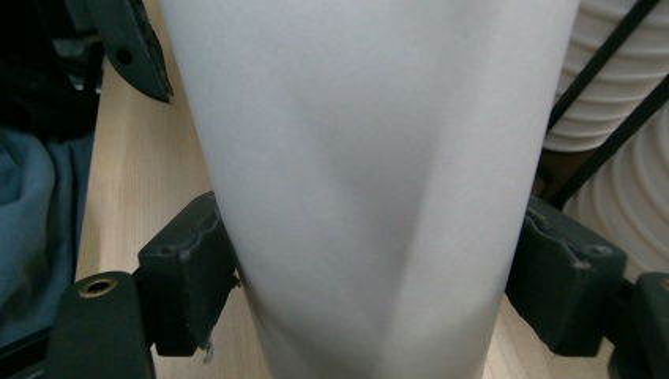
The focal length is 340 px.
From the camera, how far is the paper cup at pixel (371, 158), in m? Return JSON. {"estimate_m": 0.049}
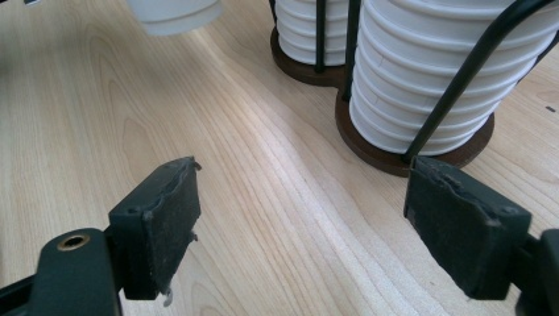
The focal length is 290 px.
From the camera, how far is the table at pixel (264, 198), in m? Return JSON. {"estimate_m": 0.198}
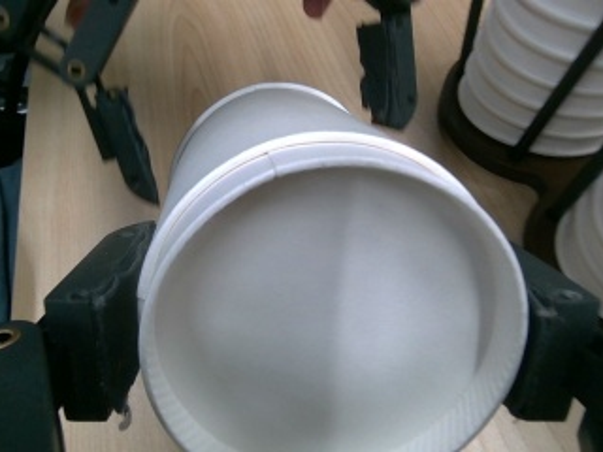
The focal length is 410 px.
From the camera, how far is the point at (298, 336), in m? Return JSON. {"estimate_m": 0.073}
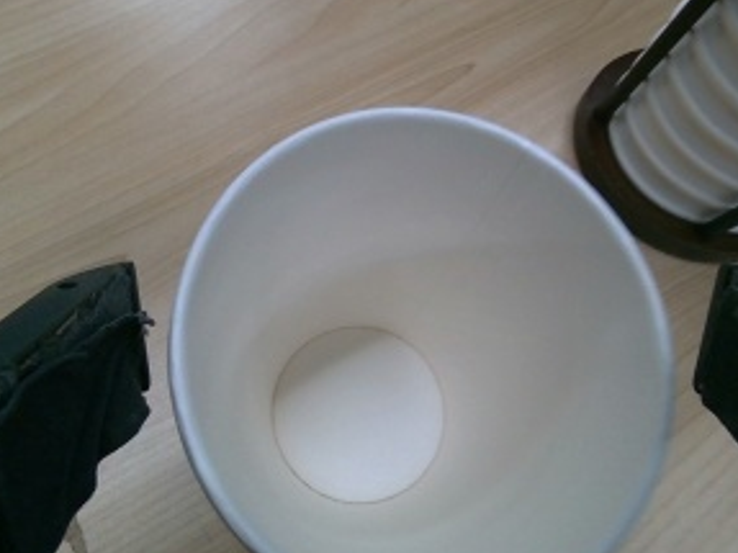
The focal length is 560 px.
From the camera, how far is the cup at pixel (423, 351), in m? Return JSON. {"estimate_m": 0.192}
